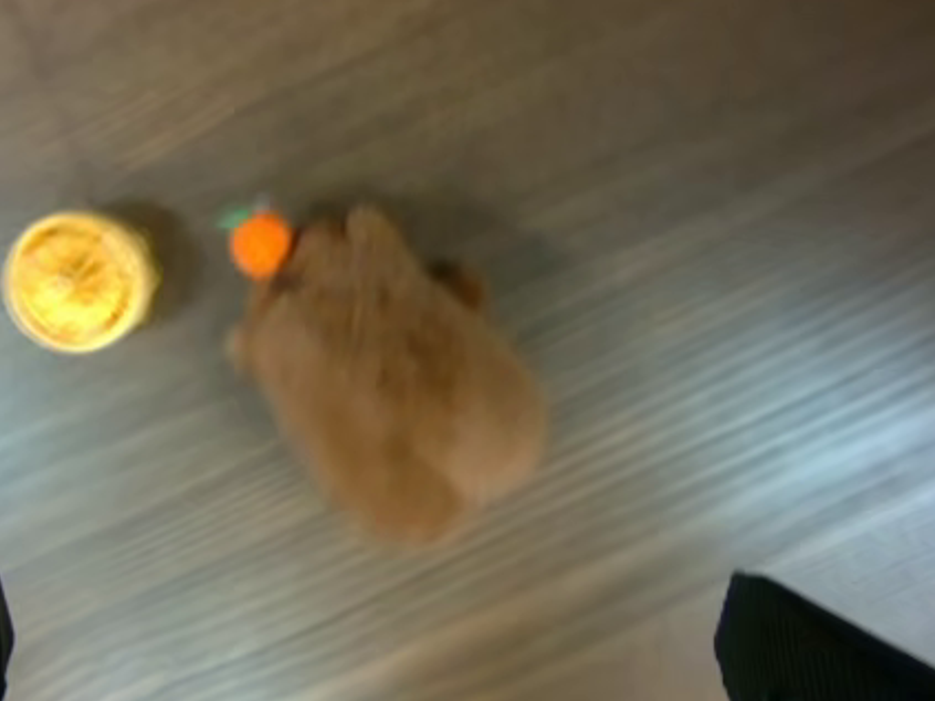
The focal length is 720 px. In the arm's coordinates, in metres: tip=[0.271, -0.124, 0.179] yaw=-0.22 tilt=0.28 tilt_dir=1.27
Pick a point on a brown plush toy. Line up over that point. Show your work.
Brown plush toy: at (398, 385)
Where the gripper would land: (361, 398)
Gap right in the image ≈ 0.011 m
Gap up in the image ≈ 0.004 m
Image right, in the arm's axes = (cos(yaw), sin(yaw)) = (cos(-0.22), sin(-0.22)) = (0.976, -0.218)
Image up, in the arm's axes = (-sin(yaw), cos(yaw)) = (0.218, 0.976)
Move = gap right · image right + gap up · image up = 0.011 · (0.976, -0.218) + 0.004 · (0.218, 0.976) = (0.012, 0.002) m
Goal = tip + move = (0.271, -0.124) + (0.012, 0.002) = (0.283, -0.122) m
Distance to move = √(0.012² + 0.002²) = 0.012 m
Already lined up (within 0.02 m)? 0.012 < 0.02, so yes
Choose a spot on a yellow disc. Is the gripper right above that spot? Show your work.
Yellow disc: at (78, 273)
Where the gripper would land: (361, 398)
Gap right in the image ≈ -0.104 m
Gap up in the image ≈ 0.032 m
Image right, in the arm's axes = (cos(yaw), sin(yaw)) = (cos(-0.22), sin(-0.22)) = (0.976, -0.218)
Image up, in the arm's axes = (-sin(yaw), cos(yaw)) = (0.218, 0.976)
Move = gap right · image right + gap up · image up = -0.104 · (0.976, -0.218) + 0.032 · (0.218, 0.976) = (-0.095, 0.054) m
Goal = tip + move = (0.271, -0.124) + (-0.095, 0.054) = (0.176, -0.070) m
Distance to move = √((-0.095)² + 0.054²) = 0.109 m
Lined up (within 0.02 m)? 0.109 ≥ 0.02, so no
